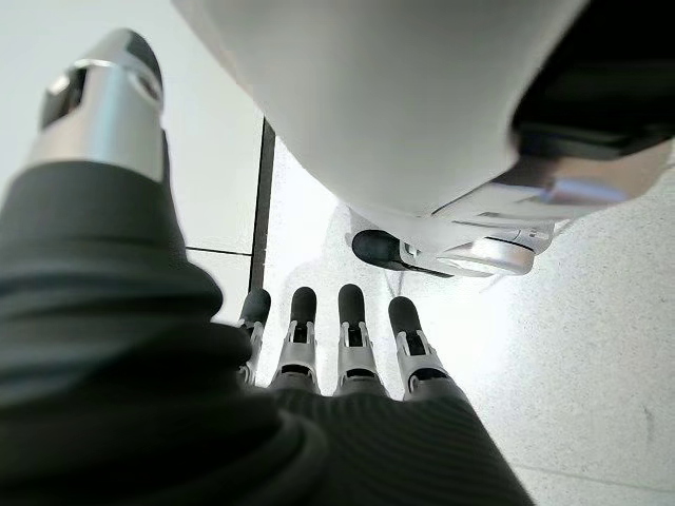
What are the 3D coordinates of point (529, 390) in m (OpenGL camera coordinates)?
(0.339, -0.205, -0.475)

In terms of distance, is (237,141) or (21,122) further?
(237,141)

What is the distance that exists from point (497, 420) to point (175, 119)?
25.53 inches

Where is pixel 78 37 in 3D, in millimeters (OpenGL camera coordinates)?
(-217, 207, -286)

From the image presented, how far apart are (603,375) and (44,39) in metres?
0.77

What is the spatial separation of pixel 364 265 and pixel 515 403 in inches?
12.60

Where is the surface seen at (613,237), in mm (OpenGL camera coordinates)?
(450, 29, -453)

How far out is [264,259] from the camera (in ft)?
2.08

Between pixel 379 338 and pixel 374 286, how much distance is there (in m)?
0.10

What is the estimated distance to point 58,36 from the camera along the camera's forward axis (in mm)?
270

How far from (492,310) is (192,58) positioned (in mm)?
581

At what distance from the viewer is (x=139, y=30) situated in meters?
0.34

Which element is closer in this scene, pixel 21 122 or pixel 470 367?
pixel 21 122

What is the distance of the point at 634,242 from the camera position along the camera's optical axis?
0.44m

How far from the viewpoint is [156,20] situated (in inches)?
14.31

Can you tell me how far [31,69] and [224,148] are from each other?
26.0 cm

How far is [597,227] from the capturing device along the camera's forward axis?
460 millimetres

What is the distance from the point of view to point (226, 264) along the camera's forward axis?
52.0cm

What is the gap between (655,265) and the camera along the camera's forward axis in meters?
0.43

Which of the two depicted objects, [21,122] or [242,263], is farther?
[242,263]

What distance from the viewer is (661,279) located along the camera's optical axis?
16.81 inches
